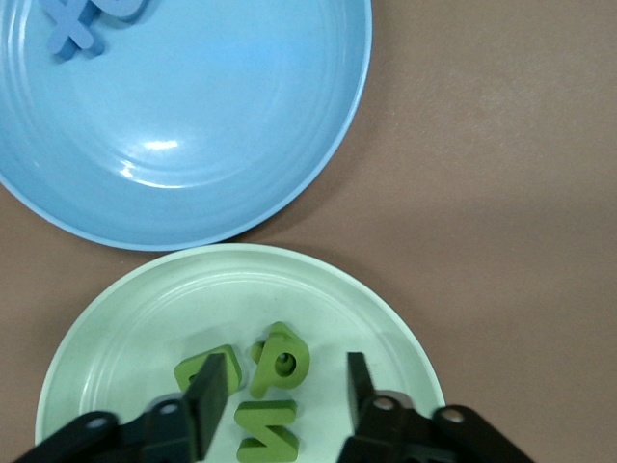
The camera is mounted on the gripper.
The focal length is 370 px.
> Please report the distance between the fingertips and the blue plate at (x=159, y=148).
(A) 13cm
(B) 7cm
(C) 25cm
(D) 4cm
(A) 13cm
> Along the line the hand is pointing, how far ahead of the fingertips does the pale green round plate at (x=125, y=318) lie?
3cm
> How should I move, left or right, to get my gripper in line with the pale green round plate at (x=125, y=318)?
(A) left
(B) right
(A) left
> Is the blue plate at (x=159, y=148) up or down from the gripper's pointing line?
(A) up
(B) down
(A) up
